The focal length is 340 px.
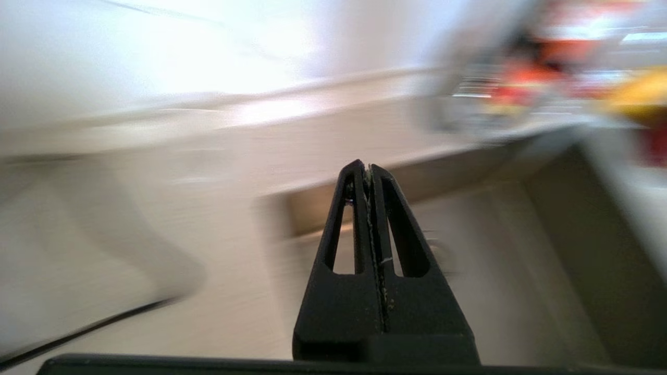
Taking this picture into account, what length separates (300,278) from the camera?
36.7 centimetres

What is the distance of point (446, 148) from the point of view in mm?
475
